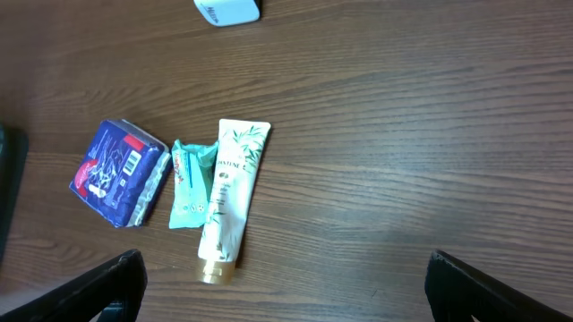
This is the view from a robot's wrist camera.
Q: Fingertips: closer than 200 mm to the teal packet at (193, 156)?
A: Nope
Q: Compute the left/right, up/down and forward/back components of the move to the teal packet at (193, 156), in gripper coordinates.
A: 125 mm left / 90 mm down / 290 mm forward
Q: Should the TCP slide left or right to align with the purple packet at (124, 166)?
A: Left
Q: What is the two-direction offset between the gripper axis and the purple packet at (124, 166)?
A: 228 mm left / 108 mm down
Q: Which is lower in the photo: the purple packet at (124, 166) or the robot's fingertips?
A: The robot's fingertips
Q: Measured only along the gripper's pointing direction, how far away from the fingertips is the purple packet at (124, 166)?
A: 294 mm
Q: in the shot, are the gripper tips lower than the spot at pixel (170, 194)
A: Yep
